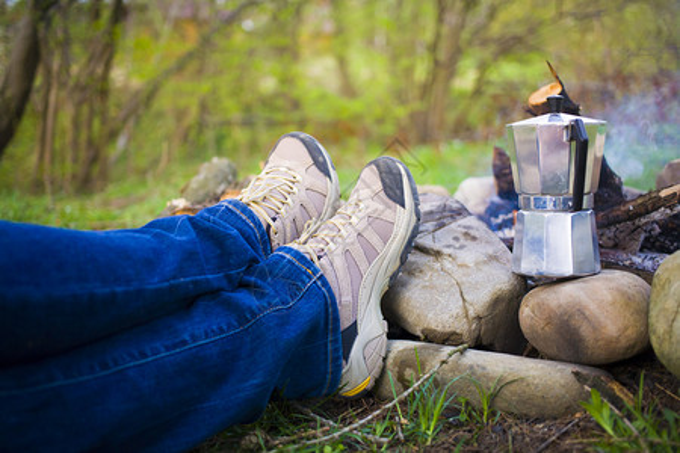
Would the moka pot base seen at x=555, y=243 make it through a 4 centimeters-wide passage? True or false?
false
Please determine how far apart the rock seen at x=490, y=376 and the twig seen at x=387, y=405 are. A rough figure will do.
about 12 centimeters
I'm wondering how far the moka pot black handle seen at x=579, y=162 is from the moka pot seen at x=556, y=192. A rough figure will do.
about 5 centimeters
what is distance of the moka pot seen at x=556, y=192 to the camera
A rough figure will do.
about 81 centimeters
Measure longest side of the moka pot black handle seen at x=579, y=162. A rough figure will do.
about 10 centimeters
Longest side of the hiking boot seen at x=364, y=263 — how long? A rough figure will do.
about 30 centimeters
